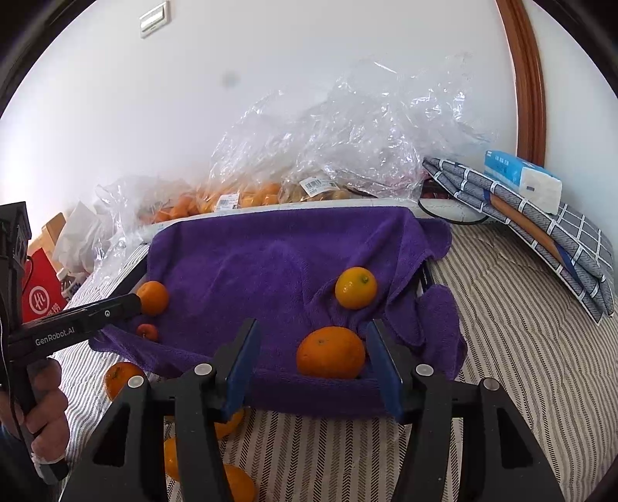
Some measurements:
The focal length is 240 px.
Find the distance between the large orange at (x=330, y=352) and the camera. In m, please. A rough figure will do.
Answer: 0.13 meters
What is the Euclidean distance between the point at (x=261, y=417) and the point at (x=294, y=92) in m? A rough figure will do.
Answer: 0.47 meters
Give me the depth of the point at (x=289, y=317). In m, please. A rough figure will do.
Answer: 0.19 meters
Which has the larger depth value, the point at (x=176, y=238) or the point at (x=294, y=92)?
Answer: the point at (x=294, y=92)
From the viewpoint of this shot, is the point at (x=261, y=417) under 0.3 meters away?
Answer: yes
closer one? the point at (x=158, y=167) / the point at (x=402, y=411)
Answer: the point at (x=402, y=411)
